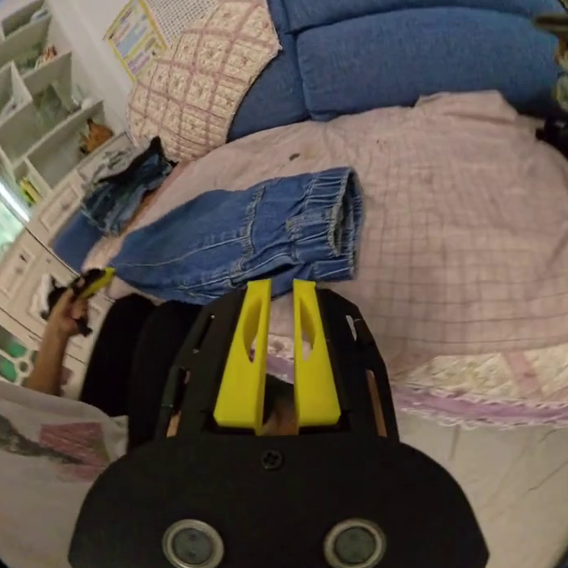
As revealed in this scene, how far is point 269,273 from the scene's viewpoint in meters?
0.39

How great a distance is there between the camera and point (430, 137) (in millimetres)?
536

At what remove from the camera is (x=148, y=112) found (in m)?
1.30

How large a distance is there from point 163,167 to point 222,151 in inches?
22.18

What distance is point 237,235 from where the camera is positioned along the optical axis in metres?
0.46

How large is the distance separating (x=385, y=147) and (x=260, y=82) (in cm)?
81.6

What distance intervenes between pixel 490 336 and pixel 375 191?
0.39m

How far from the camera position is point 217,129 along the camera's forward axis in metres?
1.17

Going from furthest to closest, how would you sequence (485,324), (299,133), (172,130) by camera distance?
(172,130), (299,133), (485,324)

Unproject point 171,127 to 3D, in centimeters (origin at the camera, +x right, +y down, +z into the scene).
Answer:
(-80.5, -110.3, 127.7)

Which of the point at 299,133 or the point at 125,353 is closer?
the point at 125,353

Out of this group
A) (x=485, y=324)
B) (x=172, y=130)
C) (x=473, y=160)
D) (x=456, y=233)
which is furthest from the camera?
(x=172, y=130)

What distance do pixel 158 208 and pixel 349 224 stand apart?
1.17m

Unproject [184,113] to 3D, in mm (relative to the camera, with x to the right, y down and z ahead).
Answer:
(-658, -1105, 1160)

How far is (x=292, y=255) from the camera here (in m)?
0.37

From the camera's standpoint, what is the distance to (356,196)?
0.45 m

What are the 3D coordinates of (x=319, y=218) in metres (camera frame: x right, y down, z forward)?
(0.059, -0.111, 0.370)

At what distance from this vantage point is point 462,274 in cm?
28.5

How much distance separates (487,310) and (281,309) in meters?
0.33

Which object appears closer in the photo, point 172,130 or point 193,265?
point 193,265

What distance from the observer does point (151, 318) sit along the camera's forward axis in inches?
20.76

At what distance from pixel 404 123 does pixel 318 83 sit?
0.46 m

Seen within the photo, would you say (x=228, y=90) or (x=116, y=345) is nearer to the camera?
(x=116, y=345)
